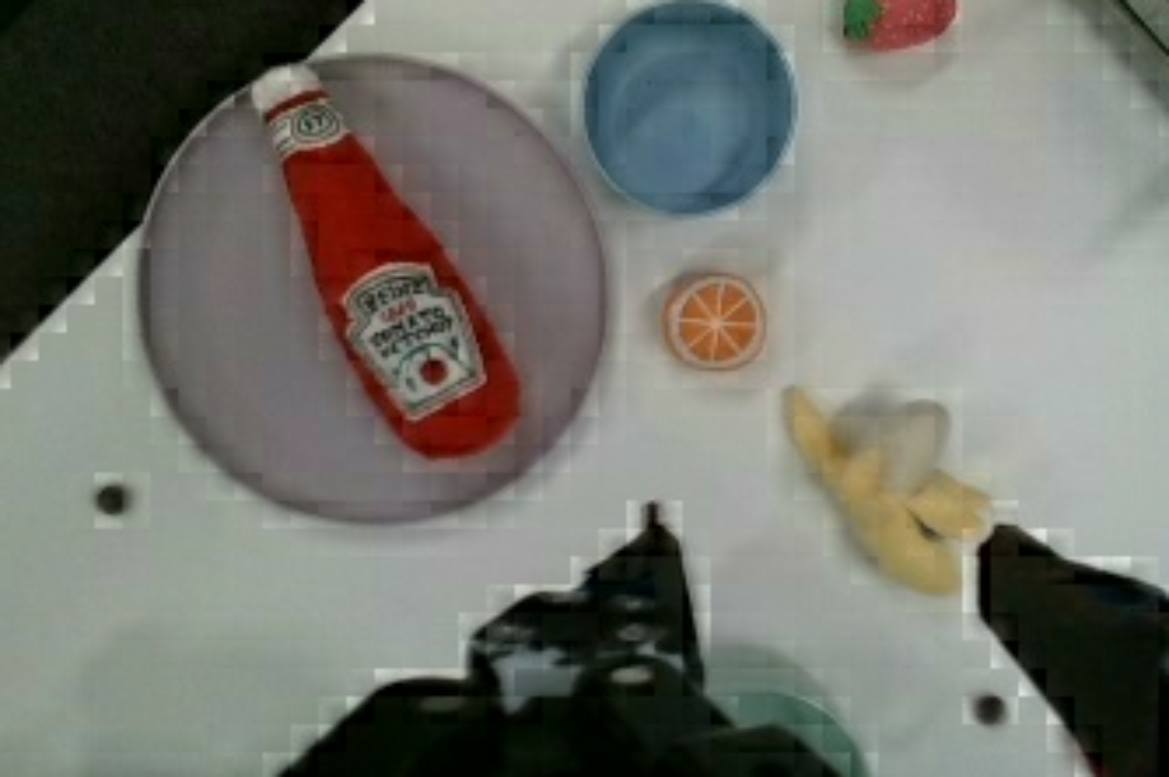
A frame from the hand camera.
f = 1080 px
The camera depth at the pale yellow peeled toy banana is 58 cm.
Seen from the camera, the round orange slice lies at a depth of 58 cm.
Seen from the camera, the small red strawberry lies at a depth of 58 cm.
Width-wise, the round orange slice comes in at 5 cm.
